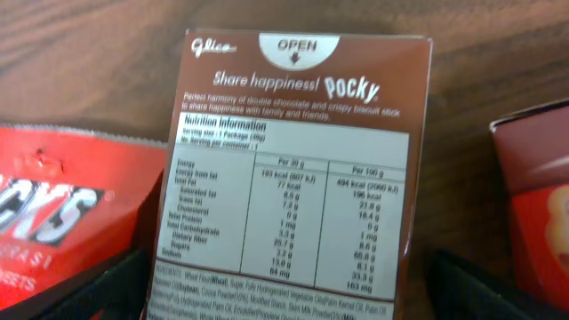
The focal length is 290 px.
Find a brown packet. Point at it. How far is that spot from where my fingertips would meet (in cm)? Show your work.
Where the fingertips would meet: pixel (284, 262), depth ≈ 9.5 cm
Brown packet: pixel (287, 200), depth ≈ 7.6 cm
Ahead = object depth - fingertip depth = 7.6 - 9.5 = -1.9 cm
Right of the fingertips ≈ 0.1 cm
Down from the fingertips ≈ -2.3 cm
Straight-line distance = √(ahead² + right² + down²) = √((-1.9)² + 0.1² + (-2.3)²) = 3.0 cm
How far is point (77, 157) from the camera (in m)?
0.108
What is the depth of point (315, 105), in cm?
7.8
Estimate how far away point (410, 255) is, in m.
0.100
